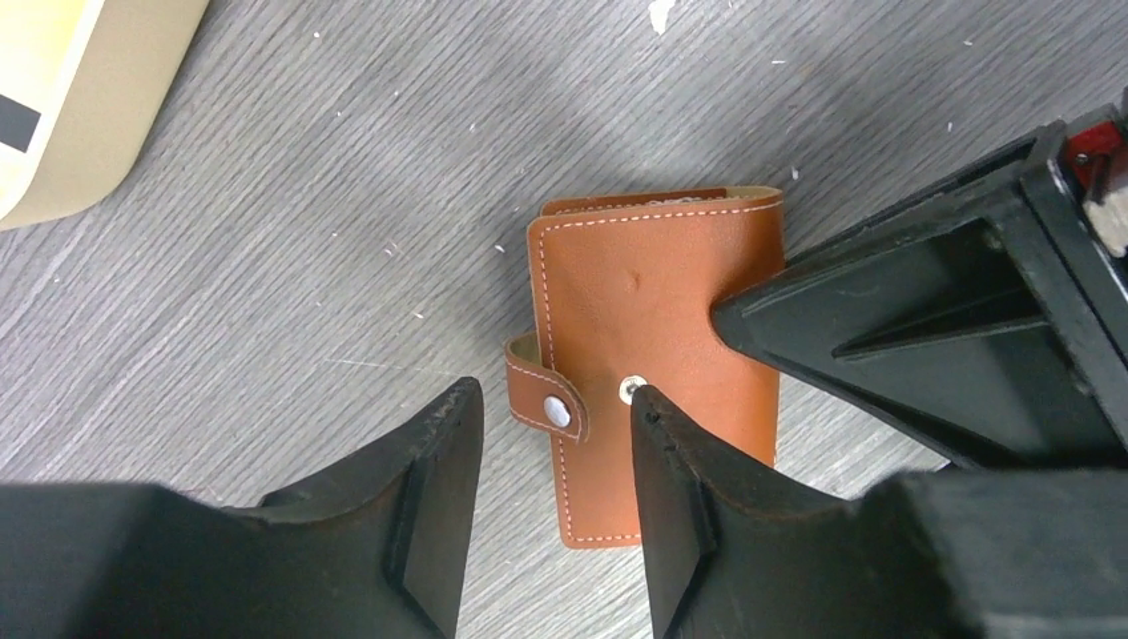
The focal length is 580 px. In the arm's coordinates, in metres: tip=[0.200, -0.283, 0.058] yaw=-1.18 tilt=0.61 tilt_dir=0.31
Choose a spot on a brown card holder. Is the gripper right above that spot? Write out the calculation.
Brown card holder: at (644, 256)
Going straight down, the gripper lands at: (552, 382)
Offset right in the picture ≈ 0.025 m
Offset up in the picture ≈ 0.033 m
Picture right, in the arm's axes = (cos(yaw), sin(yaw)) = (cos(-1.18), sin(-1.18)) = (0.381, -0.925)
Picture up, in the arm's axes = (-sin(yaw), cos(yaw)) = (0.925, 0.381)
Move = offset right × picture right + offset up × picture up = 0.025 × (0.381, -0.925) + 0.033 × (0.925, 0.381) = (0.040, -0.011) m
Target = tip + move = (0.200, -0.283) + (0.040, -0.011) = (0.240, -0.294) m
Length of the move = √(0.040² + (-0.011)²) = 0.041 m
Lined up (within 0.02 m)? 0.041 ≥ 0.02, so no
